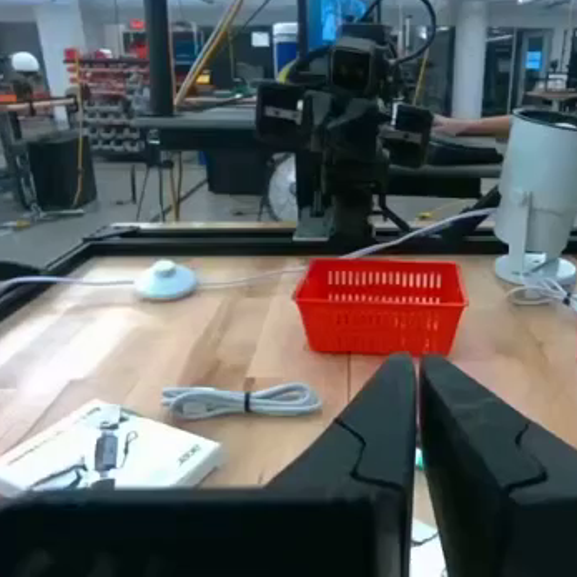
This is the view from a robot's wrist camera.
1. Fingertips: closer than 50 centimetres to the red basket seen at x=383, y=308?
Yes.
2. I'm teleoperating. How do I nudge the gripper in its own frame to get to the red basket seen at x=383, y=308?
Right by 0.3 centimetres, down by 13.5 centimetres, forward by 35.7 centimetres.
